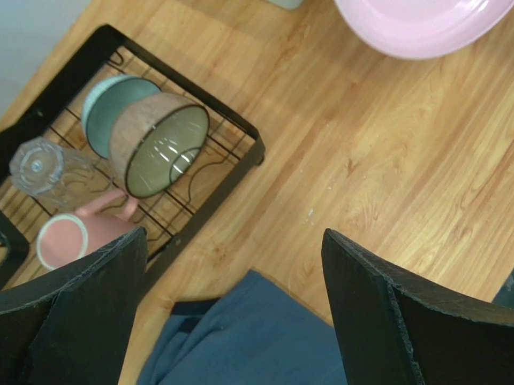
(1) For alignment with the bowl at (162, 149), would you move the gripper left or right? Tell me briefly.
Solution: I'm going with left.
